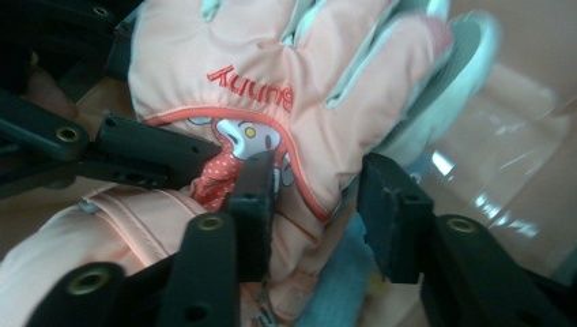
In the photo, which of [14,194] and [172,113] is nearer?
[14,194]

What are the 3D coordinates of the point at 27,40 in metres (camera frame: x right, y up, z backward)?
(-0.095, 0.045, -0.107)

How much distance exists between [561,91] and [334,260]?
6.15 inches

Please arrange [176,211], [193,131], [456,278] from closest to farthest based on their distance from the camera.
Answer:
[456,278] < [176,211] < [193,131]

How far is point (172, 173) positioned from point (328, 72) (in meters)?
0.06

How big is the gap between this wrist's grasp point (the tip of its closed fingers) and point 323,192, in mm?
29

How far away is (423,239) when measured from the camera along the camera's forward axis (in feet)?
0.23

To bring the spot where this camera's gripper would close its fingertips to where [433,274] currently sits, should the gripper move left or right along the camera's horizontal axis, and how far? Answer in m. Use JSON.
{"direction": "right", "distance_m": 0.023}

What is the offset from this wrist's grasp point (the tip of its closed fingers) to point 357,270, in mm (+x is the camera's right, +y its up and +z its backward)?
(22, -42, -21)

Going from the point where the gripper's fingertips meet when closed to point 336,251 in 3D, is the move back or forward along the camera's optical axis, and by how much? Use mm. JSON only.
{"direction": "forward", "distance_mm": 23}

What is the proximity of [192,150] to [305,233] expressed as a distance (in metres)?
0.04

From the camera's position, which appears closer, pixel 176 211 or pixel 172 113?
pixel 176 211

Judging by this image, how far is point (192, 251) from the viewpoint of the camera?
2.31 inches

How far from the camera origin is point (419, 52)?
8.9cm

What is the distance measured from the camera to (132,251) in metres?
0.07

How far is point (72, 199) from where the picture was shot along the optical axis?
6.66 inches

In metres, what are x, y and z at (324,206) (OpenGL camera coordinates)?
(0.010, -0.012, -0.084)

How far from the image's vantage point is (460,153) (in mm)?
166

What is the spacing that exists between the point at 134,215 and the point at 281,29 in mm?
67

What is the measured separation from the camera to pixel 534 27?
14.5 centimetres

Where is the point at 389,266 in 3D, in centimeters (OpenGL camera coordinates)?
(2.6, -2.6, -7.4)

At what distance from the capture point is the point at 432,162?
16.8 cm

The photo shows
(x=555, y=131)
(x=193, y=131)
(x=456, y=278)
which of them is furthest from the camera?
(x=555, y=131)

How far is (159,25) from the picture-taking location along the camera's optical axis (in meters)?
0.11

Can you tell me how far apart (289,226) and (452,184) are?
0.387ft

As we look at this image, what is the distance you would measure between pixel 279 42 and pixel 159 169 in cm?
5.0

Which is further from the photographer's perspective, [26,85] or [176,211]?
[26,85]
